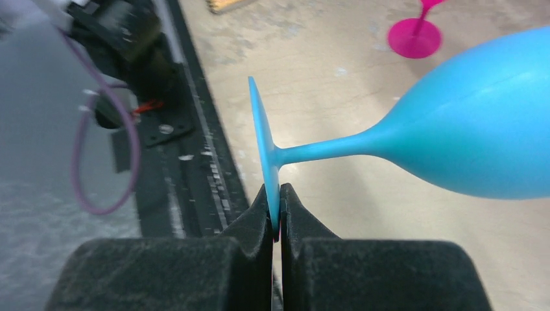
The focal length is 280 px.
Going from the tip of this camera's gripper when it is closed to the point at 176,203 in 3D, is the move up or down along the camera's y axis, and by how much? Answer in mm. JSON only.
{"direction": "down", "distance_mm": 37}

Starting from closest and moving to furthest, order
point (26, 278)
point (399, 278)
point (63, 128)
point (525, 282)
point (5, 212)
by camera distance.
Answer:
point (399, 278) → point (525, 282) → point (26, 278) → point (5, 212) → point (63, 128)

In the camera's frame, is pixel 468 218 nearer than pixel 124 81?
Yes

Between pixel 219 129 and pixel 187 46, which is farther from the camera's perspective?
pixel 187 46

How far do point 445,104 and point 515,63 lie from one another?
1.11 inches

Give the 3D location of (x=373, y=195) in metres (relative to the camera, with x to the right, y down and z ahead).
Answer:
(0.107, 0.040, 0.323)

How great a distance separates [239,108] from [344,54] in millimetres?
170

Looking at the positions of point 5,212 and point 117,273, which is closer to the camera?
point 117,273

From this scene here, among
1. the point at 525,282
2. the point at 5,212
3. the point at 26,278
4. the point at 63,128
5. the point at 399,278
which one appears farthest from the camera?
the point at 63,128

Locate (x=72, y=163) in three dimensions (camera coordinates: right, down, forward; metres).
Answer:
(-0.285, 0.005, 0.382)

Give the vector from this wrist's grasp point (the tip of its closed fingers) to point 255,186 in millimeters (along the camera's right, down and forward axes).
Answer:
(-29, 18, 196)

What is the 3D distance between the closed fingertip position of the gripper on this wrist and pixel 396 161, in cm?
6.1

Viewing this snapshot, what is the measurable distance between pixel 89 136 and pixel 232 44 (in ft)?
0.822

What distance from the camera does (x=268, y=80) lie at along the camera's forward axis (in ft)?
1.328

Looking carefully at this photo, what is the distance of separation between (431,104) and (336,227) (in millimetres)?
220

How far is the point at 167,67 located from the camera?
1.282 feet

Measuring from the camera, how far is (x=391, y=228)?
1.005ft

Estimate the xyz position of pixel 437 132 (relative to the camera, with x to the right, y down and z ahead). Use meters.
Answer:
(0.065, -0.011, 0.116)

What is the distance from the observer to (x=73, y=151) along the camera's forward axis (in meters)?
0.391

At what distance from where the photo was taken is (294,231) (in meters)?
0.084

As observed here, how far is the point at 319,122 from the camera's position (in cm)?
36.8

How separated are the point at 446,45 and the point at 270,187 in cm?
40.6

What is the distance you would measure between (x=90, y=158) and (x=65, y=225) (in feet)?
0.302

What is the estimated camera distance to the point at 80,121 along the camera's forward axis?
1.344 ft

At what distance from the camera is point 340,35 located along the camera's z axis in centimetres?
41.8

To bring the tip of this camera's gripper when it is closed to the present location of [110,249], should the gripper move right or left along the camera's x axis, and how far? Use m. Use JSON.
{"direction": "left", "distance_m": 0.019}

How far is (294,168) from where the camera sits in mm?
348
